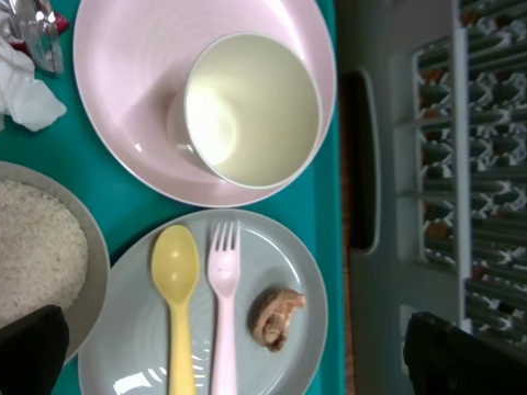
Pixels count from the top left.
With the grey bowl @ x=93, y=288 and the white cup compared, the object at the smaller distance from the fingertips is the grey bowl.
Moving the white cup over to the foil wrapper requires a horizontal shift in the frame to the left.
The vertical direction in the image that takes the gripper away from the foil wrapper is down.
